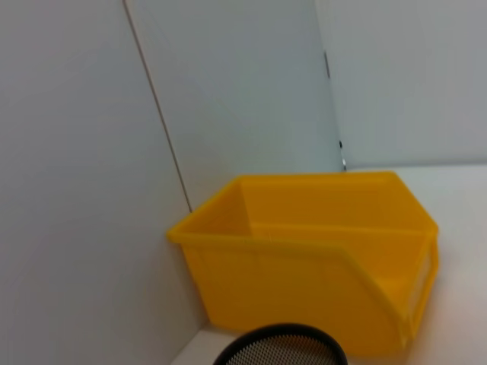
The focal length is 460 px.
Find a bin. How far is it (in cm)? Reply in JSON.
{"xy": [319, 258], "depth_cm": 36.4}
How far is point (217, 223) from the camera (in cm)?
50.0
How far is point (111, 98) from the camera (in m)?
0.395
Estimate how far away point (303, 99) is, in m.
0.697
